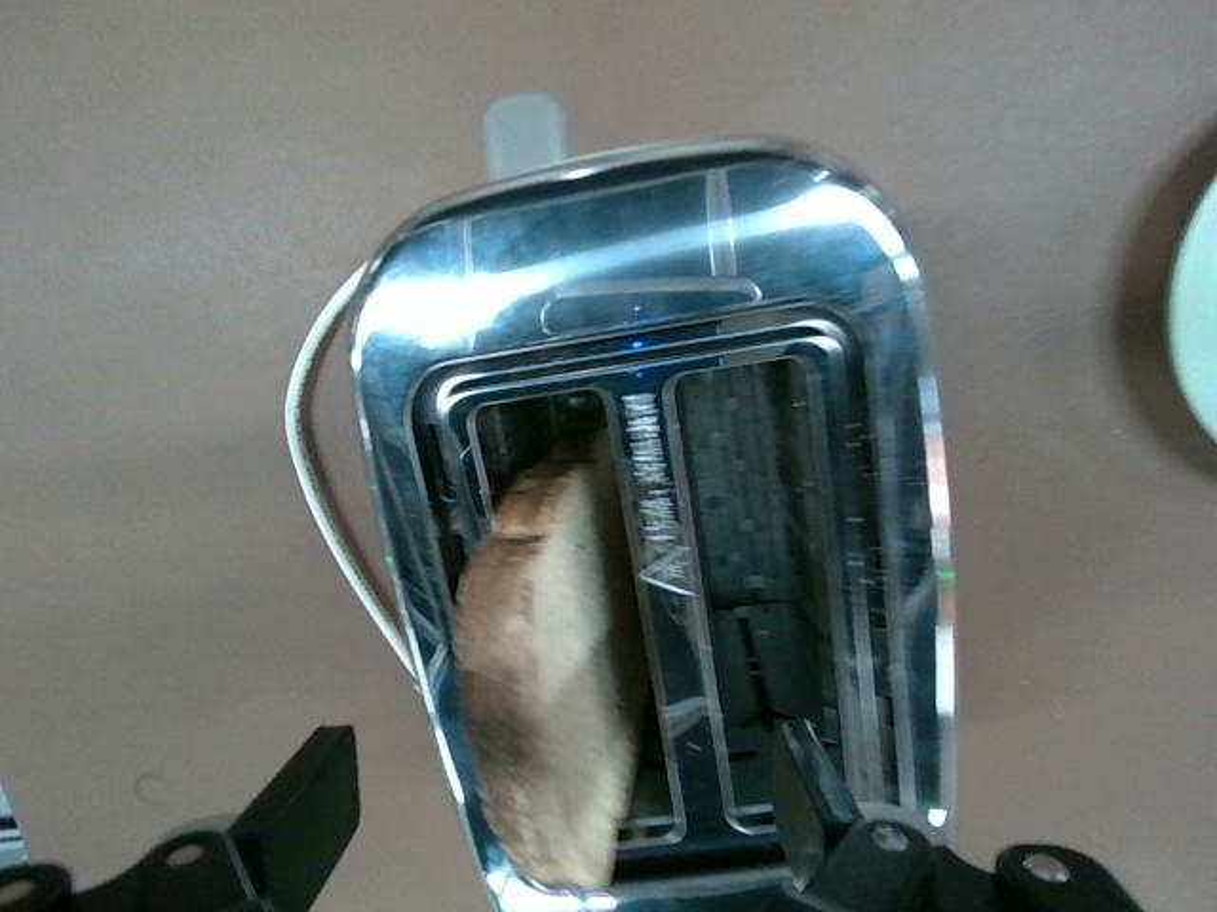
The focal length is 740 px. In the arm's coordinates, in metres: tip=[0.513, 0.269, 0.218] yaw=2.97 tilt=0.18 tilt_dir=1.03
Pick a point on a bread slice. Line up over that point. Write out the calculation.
Bread slice: pixel (552, 656)
Going straight down, the gripper lands at: (576, 700)
Error right in the picture ≈ -0.005 m
Error up in the picture ≈ 0.013 m
Picture right, in the arm's axes = (cos(yaw), sin(yaw)) = (cos(2.97), sin(2.97)) = (-0.985, 0.171)
Picture up, in the arm's axes = (-sin(yaw), cos(yaw)) = (-0.171, -0.985)
Move = error right · picture right + error up · picture up = -0.005 · (-0.985, 0.171) + 0.013 · (-0.171, -0.985) = (0.003, -0.014) m
Target = tip + move = (0.513, 0.269) + (0.003, -0.014) = (0.516, 0.255) m
Length of the move = √(0.003² + (-0.014)²) = 0.014 m
Lined up to begin with (within 0.02 m)? 0.014 < 0.02, so yes
